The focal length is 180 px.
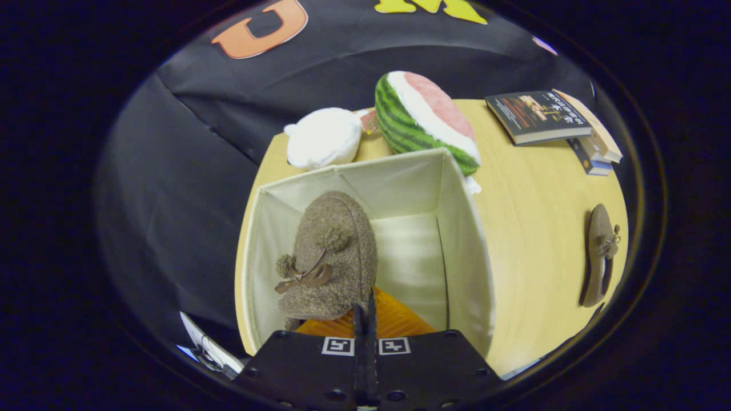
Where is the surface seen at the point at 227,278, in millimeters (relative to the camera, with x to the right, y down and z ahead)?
(-684, 382, 606)

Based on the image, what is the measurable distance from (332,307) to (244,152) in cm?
90.6

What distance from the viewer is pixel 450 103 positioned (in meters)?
0.228

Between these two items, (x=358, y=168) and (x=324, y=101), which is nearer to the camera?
(x=358, y=168)

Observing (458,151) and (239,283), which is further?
(239,283)

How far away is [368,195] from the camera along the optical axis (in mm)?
206

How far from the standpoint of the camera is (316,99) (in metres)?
0.492

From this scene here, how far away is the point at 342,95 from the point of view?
0.483 meters

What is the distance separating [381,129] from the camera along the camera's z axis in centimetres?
29.0

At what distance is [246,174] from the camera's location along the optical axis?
720 millimetres

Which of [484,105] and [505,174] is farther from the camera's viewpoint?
[484,105]

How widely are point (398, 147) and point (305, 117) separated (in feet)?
0.678

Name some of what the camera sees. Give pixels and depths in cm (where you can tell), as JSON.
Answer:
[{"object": "wooden table", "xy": [530, 229]}, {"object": "watermelon-slice plush", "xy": [425, 120], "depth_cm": 21.3}, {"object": "open cream storage box", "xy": [462, 252]}, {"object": "brown fuzzy shoe", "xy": [331, 257]}, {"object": "white plush", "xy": [322, 137], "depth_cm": 28.2}]

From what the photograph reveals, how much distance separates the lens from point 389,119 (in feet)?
0.825

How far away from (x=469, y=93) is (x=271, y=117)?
71.7cm

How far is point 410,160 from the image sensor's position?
0.142 metres

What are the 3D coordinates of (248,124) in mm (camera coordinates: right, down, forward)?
(-496, -391, 542)

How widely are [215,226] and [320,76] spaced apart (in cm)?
78.7
